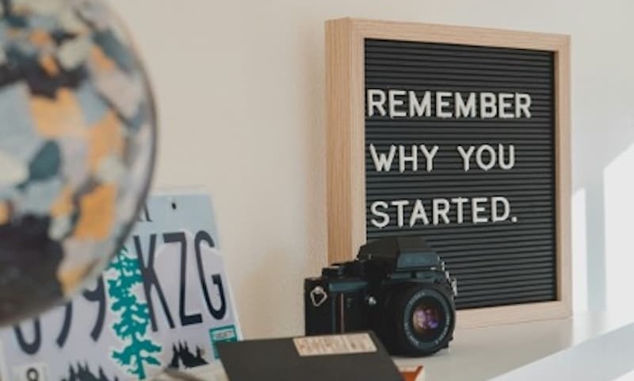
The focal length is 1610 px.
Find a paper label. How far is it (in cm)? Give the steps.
Pixel: (334, 344)
Opposite edges: (295, 346), (373, 343)
Apparent size = √((373 − 295)² + (346 − 343)²) = 78 px
Real size ≈ 6.1 cm
Depth = focal length × real size ÷ apparent size = 1610 × 6.1 ÷ 78 = 125.9 cm
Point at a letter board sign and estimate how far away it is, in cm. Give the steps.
Pixel: (455, 157)
Opposite edges: (369, 21), (555, 317)
Apparent size = √((555 − 369)² + (317 − 21)²) = 350 px
Real size ≈ 35.2 cm
Depth = focal length × real size ÷ apparent size = 1610 × 35.2 ÷ 350 = 161.9 cm
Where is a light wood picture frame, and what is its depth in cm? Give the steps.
Pixel: (354, 144)
Opposite edges: (326, 23), (570, 313)
Apparent size = √((570 − 326)² + (313 − 23)²) = 379 px
Real size ≈ 36.3 cm
Depth = focal length × real size ÷ apparent size = 1610 × 36.3 ÷ 379 = 154.2 cm
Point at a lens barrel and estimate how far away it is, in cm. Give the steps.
Pixel: (419, 320)
Opposite edges: (394, 353), (443, 289)
Apparent size = √((443 − 394)² + (353 − 289)²) = 81 px
Real size ≈ 7.2 cm
Depth = focal length × real size ÷ apparent size = 1610 × 7.2 ÷ 81 = 143.1 cm
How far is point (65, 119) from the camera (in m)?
0.885
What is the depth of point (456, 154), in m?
1.620
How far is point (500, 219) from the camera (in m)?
1.657
